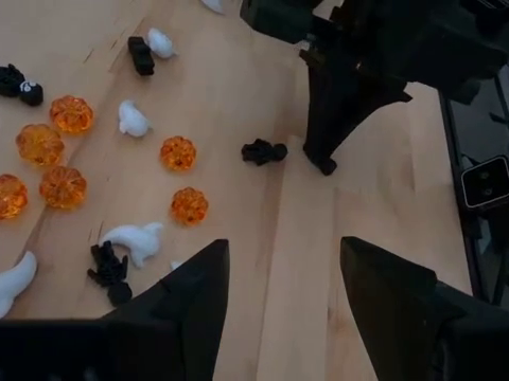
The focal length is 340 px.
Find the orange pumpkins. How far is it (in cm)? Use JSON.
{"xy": [41, 143], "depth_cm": 19.0}
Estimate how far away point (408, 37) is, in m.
0.183
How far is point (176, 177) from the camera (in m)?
0.228
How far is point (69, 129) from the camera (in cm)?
20.6
